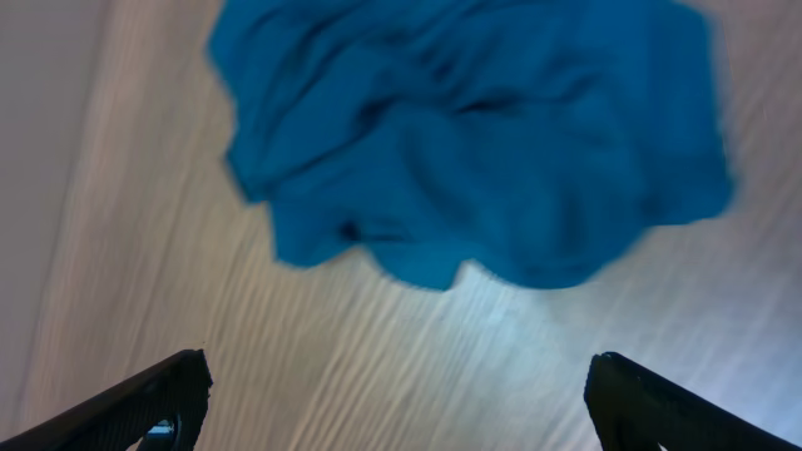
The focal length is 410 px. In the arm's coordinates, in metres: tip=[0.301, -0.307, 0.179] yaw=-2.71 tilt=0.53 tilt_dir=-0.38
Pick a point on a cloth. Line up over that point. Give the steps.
Cloth: at (485, 130)
Going straight down, the gripper lands at: (501, 266)
Gap right in the image ≈ -0.010 m
Gap up in the image ≈ 0.084 m
Image right, in the arm's axes = (cos(yaw), sin(yaw)) = (cos(-2.71), sin(-2.71)) = (-0.908, -0.418)
Image up, in the arm's axes = (-sin(yaw), cos(yaw)) = (0.418, -0.908)
Move = gap right × image right + gap up × image up = -0.010 × (-0.908, -0.418) + 0.084 × (0.418, -0.908) = (0.044, -0.072) m
Goal = tip + move = (0.301, -0.307) + (0.044, -0.072) = (0.345, -0.379) m
Length of the move = √(0.044² + (-0.072)²) = 0.084 m
Already lined up (within 0.02 m)? 0.084 ≥ 0.02, so no
